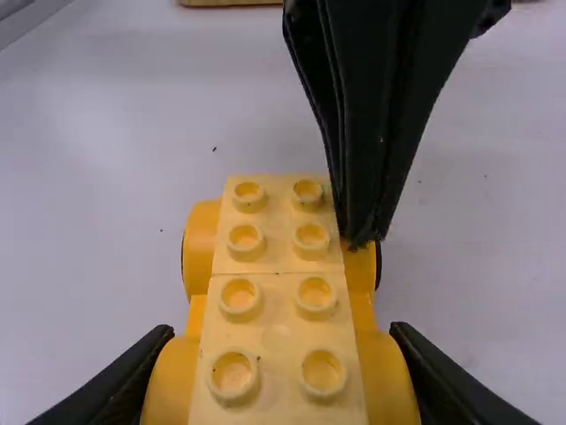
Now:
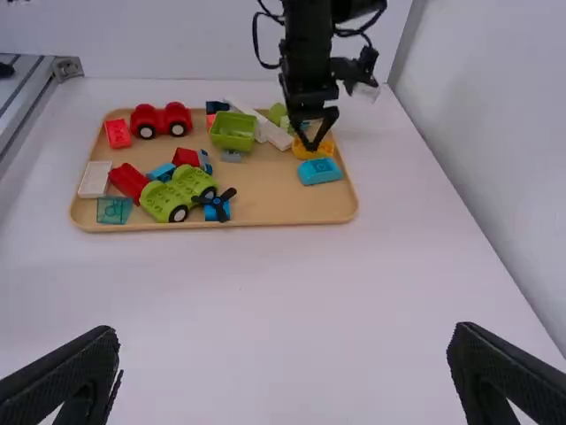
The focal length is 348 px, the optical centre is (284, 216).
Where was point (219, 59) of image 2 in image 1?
out of view
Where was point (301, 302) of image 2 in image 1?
[491, 55]
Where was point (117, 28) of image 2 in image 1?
out of view
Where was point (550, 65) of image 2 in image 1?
out of view
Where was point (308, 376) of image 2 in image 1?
[535, 114]
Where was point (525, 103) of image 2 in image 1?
out of view
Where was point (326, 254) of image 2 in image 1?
[514, 23]
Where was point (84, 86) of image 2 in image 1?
out of view
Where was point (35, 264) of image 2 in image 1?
[125, 30]
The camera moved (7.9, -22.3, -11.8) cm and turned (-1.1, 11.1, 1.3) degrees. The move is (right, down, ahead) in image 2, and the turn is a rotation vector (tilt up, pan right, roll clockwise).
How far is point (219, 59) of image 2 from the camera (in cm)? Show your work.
Same point in image 1: out of view, so can't triangulate
Estimated depth ≈ 68.3 cm
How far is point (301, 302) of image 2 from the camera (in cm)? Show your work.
Same point in image 1: (491, 55)
Lens distortion: small
Without the rotation = (491, 55) rotated by (1.1, -11.1, -1.3) degrees = (406, 58)
Parallax in y = 58 - 302 = -244 px
Pixels from centre = 58 - 216 = -158 px
Depth = (focal length × move down - pixels from centre × move ahead) / parallax = (348 × (-22.3) - (-158) × (-11.8)) / (-244) = (-7760.4 - 1864.4) / (-244) = -9624.8 / (-244) = 39.4 cm
